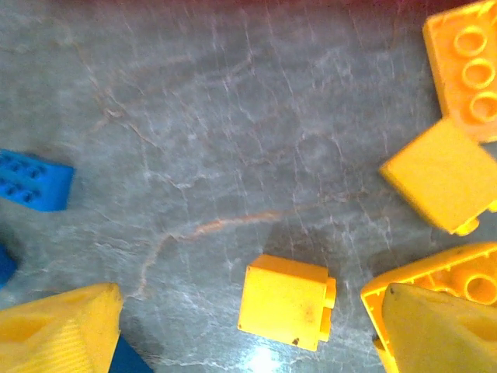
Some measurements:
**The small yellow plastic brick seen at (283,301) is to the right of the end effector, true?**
Yes

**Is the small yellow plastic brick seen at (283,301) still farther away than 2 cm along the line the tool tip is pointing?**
Yes

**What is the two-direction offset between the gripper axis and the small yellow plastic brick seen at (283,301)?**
Right: 1.5 cm and down: 3.9 cm

